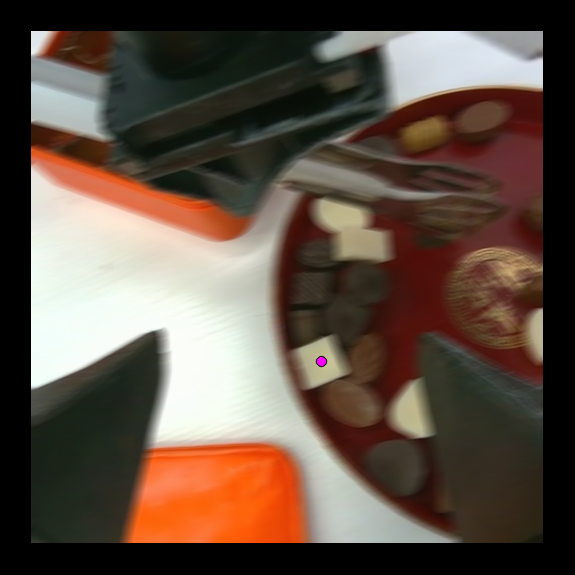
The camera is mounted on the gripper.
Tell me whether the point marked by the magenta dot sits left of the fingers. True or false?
false
